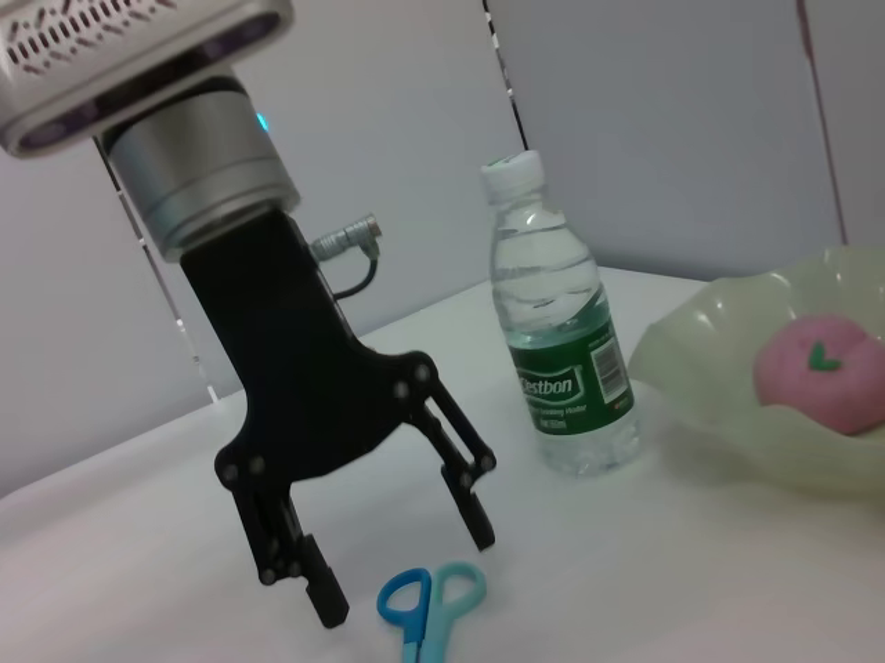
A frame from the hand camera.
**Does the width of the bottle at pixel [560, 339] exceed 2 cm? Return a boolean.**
True

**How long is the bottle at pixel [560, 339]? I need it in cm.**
17.8

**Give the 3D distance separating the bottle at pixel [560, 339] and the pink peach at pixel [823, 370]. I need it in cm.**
12.8

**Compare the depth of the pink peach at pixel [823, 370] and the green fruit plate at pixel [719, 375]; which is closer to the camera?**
pink peach

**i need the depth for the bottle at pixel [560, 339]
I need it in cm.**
43.6

